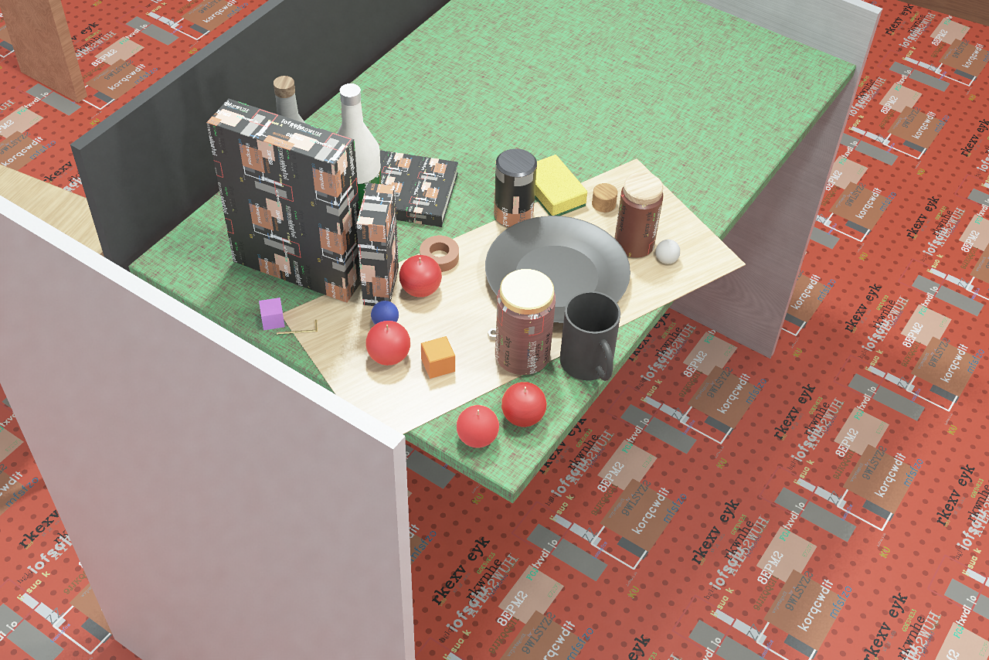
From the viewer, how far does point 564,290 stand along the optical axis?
198.7 cm

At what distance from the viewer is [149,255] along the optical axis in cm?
201.8

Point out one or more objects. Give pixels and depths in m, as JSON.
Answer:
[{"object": "sponge", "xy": [558, 188], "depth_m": 2.093}, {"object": "cylinder", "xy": [604, 197], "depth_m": 2.087}]

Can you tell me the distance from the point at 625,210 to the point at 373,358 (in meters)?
0.460

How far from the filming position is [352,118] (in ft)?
6.074

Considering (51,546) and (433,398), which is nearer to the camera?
(433,398)

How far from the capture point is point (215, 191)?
2151 millimetres

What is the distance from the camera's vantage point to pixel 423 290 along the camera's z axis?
6.359 feet

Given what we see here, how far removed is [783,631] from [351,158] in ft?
4.669

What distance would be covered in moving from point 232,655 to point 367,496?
86.4 cm

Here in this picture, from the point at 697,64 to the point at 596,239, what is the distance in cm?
52.9

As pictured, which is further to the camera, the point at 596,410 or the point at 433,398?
the point at 596,410

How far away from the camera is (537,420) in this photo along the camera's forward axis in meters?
1.795

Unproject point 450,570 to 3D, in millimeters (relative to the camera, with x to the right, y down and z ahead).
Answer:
(-94, 509, 2659)

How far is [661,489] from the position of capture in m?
2.805

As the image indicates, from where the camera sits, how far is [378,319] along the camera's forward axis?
6.242 feet

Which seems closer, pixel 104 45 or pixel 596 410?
pixel 596 410

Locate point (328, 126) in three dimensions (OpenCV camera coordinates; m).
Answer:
(-0.294, -0.361, 2.230)
